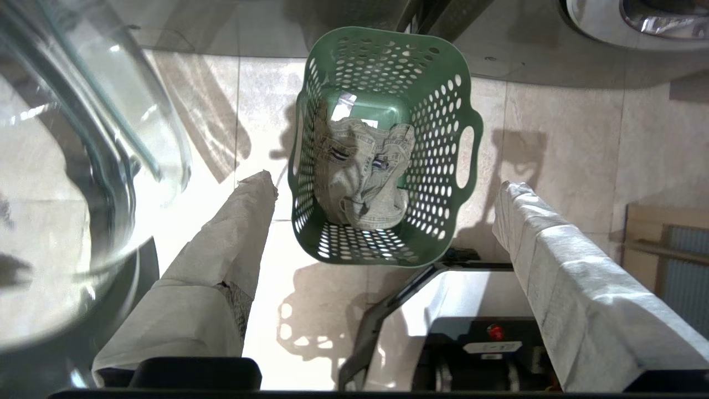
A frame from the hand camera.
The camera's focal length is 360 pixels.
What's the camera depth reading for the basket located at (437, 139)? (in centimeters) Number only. 70.0
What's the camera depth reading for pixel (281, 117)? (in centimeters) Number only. 86.5
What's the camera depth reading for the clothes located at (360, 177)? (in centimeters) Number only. 84.3
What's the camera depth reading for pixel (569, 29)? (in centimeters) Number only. 60.7
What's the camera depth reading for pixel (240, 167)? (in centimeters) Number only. 86.1
